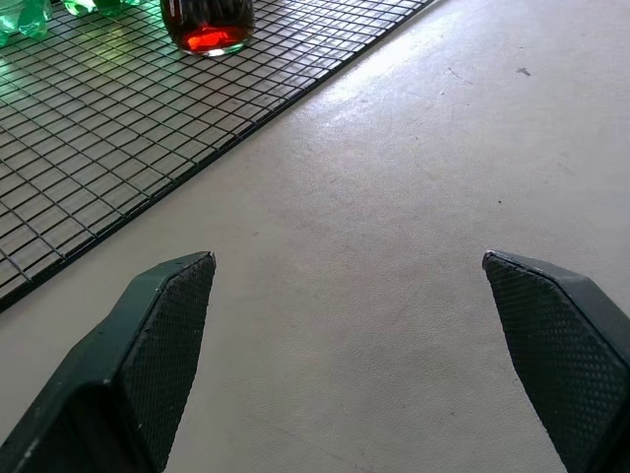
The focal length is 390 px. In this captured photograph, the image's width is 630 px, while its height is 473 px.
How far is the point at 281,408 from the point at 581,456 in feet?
0.22

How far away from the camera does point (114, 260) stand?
13.7cm

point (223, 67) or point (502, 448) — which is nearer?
point (502, 448)

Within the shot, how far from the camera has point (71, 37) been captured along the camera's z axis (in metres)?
0.25

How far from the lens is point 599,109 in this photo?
186mm

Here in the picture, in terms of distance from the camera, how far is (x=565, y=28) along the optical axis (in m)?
0.24

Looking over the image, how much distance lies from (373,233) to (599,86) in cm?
15.8

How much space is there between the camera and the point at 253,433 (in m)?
0.10

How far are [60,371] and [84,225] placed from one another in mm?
102

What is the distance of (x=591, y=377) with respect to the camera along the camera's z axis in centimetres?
6.2

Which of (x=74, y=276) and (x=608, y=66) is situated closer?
(x=74, y=276)

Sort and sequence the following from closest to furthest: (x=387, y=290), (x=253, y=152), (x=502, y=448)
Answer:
(x=502, y=448) → (x=387, y=290) → (x=253, y=152)

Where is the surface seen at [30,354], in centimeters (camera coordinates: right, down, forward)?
(-8.5, 3.5, 11.5)

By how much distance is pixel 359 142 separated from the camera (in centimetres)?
17.7

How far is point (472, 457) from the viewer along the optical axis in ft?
0.31

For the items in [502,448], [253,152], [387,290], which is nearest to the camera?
[502,448]

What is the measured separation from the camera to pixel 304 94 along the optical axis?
0.664ft

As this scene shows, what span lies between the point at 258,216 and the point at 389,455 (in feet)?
0.30

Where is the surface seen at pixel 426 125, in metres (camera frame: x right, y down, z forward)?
(0.053, -0.053, 0.183)

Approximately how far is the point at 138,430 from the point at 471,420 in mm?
82

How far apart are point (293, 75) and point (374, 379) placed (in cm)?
16.7

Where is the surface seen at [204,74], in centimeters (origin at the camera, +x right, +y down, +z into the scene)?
(-6.1, -9.1, 21.4)

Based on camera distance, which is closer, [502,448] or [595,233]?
[502,448]
